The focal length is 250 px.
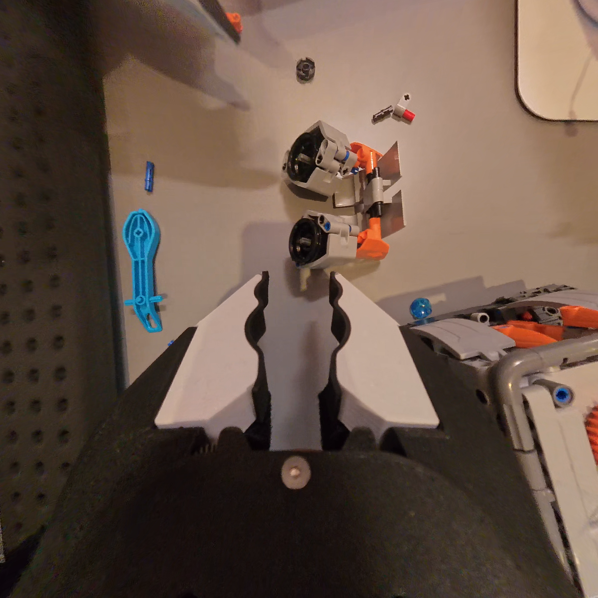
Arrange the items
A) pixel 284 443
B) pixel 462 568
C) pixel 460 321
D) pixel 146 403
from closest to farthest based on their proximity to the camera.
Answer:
pixel 462 568 < pixel 146 403 < pixel 460 321 < pixel 284 443

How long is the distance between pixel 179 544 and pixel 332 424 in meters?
0.177

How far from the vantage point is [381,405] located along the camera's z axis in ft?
0.217

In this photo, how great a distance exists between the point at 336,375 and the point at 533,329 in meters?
0.129

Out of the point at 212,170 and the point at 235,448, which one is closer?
the point at 235,448

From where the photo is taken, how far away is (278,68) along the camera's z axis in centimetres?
21.3

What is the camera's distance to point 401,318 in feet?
0.668

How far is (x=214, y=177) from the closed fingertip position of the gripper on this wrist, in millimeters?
126

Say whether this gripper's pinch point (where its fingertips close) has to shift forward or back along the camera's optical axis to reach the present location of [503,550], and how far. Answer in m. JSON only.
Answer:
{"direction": "back", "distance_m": 0.112}

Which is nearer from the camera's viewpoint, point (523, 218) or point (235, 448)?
point (235, 448)

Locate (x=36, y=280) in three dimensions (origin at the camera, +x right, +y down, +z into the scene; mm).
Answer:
(-194, -13, 186)

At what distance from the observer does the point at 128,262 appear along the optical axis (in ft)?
0.680

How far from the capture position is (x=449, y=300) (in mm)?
204

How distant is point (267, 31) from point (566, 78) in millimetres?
250

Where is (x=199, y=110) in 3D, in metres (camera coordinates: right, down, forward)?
(-0.084, -0.159, 0.212)

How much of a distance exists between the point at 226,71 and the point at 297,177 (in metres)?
0.128

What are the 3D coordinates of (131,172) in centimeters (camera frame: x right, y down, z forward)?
(-14.0, -10.6, 21.0)

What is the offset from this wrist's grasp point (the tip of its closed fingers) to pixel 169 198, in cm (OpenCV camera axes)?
(-10.9, -6.9, 5.7)

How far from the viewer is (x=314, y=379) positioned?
202mm

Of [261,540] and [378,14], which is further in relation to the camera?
[378,14]

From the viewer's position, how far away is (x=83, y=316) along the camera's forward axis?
0.606 feet

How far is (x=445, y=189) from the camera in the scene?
207mm

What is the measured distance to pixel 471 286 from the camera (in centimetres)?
20.4

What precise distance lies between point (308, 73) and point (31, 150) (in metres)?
0.224

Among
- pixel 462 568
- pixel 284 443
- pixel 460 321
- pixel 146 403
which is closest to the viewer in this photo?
pixel 462 568

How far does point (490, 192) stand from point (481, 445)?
0.735ft

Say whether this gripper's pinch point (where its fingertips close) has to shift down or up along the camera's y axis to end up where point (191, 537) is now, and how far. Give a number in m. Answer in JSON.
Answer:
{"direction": "down", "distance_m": 0.054}
